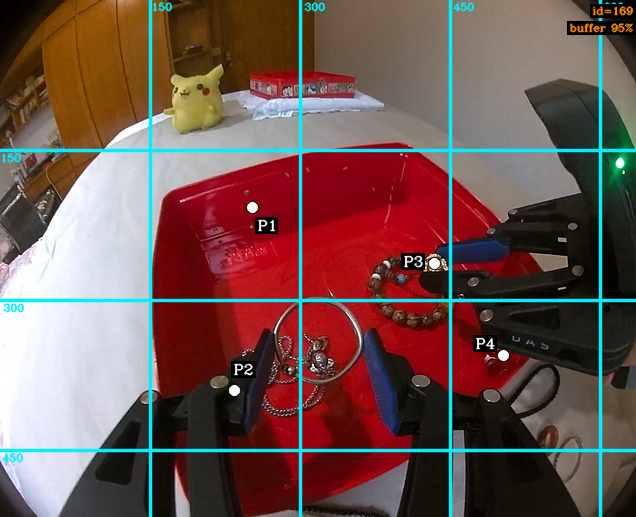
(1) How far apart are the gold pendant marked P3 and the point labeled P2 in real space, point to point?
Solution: 15.7 cm.
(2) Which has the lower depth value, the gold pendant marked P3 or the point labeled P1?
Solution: The gold pendant marked P3.
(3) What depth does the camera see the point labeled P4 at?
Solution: 14.4 cm.
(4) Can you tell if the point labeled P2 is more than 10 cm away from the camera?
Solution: No.
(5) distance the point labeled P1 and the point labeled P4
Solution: 25.8 cm.
